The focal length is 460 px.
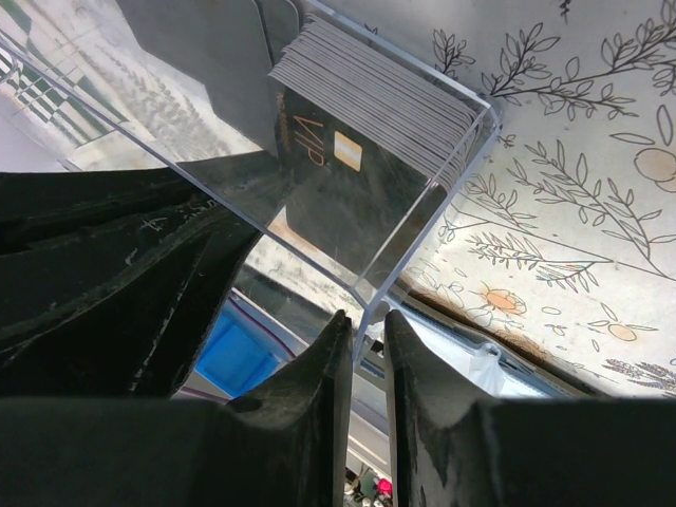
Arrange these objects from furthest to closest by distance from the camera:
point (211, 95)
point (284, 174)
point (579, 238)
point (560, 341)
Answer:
point (211, 95), point (560, 341), point (284, 174), point (579, 238)

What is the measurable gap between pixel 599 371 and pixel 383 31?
15.6 cm

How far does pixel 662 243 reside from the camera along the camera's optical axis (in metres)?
0.111

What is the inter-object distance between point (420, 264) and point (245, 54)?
0.113 m

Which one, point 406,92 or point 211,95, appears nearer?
point 406,92

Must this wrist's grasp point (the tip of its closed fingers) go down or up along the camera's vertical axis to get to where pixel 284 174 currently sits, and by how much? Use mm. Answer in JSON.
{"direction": "up", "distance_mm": 46}

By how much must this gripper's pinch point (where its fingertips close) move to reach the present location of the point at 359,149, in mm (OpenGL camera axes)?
(-5, 46, 34)

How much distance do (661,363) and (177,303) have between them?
160 millimetres

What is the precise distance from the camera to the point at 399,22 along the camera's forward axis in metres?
0.112

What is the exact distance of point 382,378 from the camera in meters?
0.449

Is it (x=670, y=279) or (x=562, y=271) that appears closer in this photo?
(x=670, y=279)

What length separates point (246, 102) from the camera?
190mm

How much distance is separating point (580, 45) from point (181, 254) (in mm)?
105

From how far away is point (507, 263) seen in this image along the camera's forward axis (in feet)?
0.534

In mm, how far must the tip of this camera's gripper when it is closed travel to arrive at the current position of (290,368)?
57

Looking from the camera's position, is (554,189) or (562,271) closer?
(554,189)

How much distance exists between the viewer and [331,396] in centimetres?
8.0

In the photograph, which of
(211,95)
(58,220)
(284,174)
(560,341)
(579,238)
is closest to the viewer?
(58,220)

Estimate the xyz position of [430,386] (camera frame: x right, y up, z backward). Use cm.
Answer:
(1.7, -2.4, -8.2)

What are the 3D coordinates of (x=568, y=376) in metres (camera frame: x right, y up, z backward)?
(0.106, -0.056, -0.201)

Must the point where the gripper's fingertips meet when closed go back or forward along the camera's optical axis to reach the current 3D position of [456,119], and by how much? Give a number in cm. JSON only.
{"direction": "back", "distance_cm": 3.8}

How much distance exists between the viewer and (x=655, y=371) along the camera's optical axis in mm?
155

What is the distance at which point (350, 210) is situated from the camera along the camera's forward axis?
0.141 metres

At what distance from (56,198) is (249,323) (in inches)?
27.66

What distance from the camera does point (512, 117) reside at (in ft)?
0.368

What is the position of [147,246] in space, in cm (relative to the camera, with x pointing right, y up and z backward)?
(-4.5, 0.2, -11.1)

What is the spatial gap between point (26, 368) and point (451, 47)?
0.119 m
